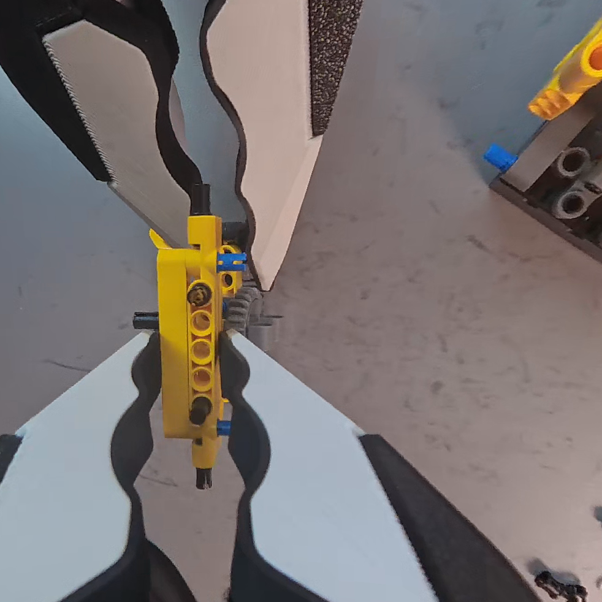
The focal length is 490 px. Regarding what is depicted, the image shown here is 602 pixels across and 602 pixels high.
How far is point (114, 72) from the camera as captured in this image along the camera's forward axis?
5.19 inches

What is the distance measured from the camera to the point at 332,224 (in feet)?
0.695

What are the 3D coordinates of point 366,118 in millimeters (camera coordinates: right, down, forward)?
(21, -65, 206)

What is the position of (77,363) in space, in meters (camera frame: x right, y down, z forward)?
(-0.117, 0.033, 0.241)

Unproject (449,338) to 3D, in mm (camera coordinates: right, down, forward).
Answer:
(55, 17, 209)

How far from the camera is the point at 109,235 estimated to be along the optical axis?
0.229 metres

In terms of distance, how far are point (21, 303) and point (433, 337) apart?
202 millimetres

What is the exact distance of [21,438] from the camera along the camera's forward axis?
82 mm

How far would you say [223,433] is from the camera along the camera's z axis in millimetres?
141

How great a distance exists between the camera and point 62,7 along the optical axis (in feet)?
0.399

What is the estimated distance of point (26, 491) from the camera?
70 mm

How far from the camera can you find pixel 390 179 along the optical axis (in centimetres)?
20.6

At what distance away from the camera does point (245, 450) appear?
0.102 metres
